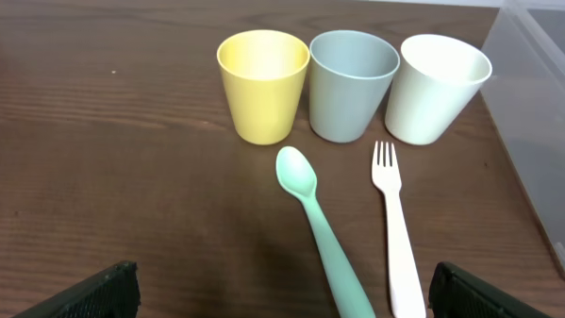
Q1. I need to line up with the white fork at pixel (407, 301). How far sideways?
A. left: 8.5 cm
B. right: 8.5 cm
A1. B

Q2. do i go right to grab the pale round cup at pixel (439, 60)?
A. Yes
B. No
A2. A

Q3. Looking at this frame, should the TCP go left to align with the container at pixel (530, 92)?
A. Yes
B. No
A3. B

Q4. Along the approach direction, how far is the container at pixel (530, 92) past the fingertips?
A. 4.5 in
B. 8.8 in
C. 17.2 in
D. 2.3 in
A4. B

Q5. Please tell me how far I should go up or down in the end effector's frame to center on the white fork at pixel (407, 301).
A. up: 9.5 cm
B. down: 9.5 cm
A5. B

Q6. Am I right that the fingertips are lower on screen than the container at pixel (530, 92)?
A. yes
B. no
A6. A

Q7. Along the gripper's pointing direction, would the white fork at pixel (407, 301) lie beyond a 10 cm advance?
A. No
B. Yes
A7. A

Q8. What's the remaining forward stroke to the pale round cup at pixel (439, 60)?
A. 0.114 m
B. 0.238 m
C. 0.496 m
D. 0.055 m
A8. B

